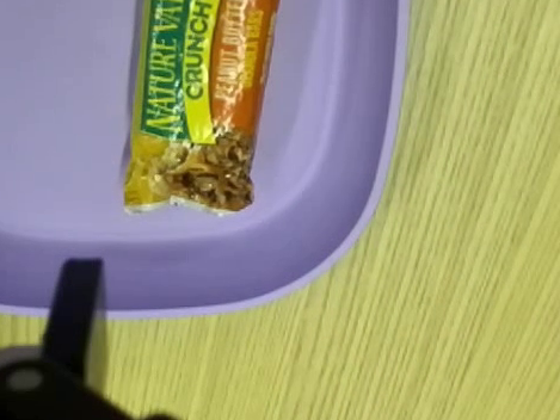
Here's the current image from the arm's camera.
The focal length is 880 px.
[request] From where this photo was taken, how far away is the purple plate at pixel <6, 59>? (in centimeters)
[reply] 29.4 centimeters.
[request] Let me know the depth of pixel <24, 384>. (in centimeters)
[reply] 11.2 centimeters.
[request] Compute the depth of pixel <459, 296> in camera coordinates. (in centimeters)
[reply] 36.4 centimeters.
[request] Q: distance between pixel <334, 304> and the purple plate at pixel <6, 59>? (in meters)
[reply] 0.163 meters.
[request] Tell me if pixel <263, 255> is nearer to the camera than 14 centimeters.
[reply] No.
